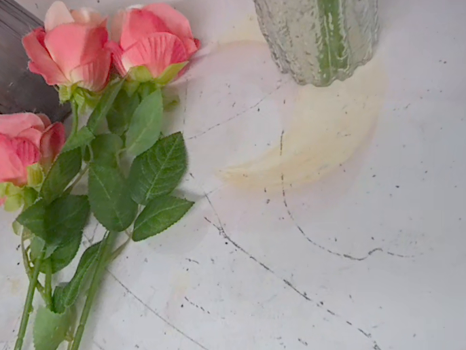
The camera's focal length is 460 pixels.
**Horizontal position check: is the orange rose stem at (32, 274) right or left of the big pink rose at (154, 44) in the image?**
Left

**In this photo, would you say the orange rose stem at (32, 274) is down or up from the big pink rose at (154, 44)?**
Down

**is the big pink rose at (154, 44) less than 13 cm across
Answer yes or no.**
Yes

